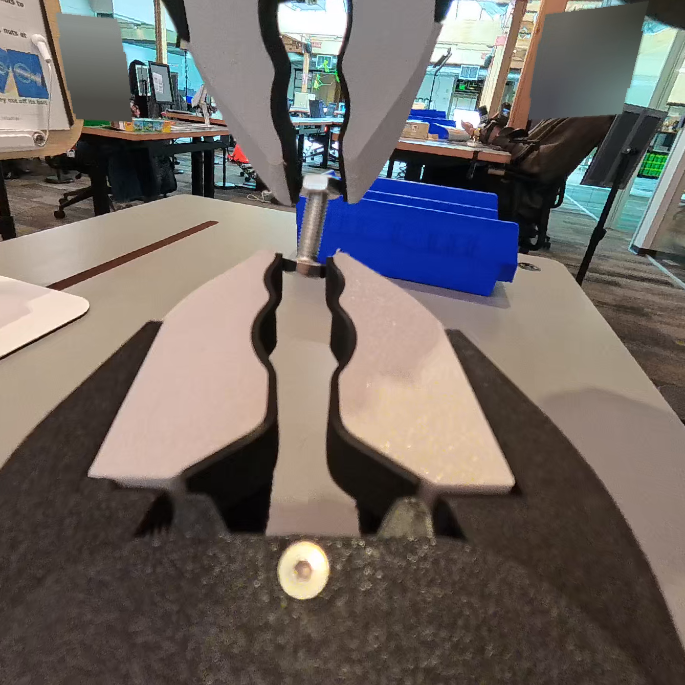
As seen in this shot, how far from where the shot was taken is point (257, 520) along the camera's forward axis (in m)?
0.23

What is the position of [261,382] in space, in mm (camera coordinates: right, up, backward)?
(-16, -7, -80)

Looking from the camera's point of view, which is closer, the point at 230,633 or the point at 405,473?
the point at 230,633

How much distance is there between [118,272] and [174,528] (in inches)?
18.99

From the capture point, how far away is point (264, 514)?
9.18 inches

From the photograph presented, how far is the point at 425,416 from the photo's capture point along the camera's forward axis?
78mm

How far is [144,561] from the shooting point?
52 millimetres

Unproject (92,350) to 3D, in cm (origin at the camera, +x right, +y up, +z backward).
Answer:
(-20.8, -0.5, -32.9)

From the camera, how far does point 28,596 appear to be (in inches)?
2.03

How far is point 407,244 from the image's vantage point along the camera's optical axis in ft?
1.71

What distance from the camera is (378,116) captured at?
0.11 meters

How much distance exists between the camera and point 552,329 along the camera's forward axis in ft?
1.59

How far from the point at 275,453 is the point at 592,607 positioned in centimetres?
4.9

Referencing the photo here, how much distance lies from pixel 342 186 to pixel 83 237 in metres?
0.56

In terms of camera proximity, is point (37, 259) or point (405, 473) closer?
point (405, 473)

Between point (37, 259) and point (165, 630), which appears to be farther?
point (37, 259)

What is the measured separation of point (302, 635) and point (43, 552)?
0.116 ft

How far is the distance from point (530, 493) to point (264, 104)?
0.11m

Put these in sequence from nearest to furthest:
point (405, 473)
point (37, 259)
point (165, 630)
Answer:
point (165, 630) → point (405, 473) → point (37, 259)

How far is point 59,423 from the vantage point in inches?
2.72

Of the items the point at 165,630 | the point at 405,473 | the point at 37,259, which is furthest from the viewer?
the point at 37,259

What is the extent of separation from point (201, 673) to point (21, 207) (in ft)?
12.71

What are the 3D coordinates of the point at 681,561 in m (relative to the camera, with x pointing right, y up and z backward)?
(0.178, -0.113, -0.254)
